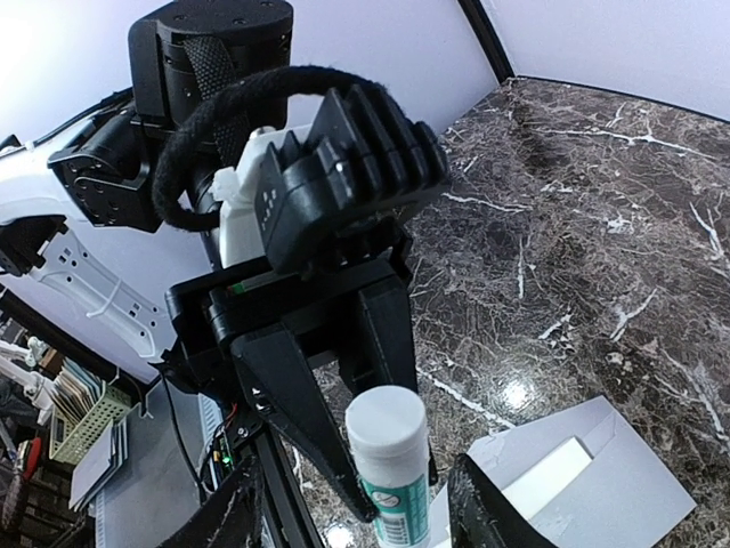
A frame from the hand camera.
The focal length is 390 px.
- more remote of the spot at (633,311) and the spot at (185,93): the spot at (633,311)
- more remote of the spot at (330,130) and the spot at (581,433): the spot at (581,433)
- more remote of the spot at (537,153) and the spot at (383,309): the spot at (537,153)
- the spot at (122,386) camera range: 26.7 inches
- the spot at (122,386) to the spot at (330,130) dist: 31.8 inches
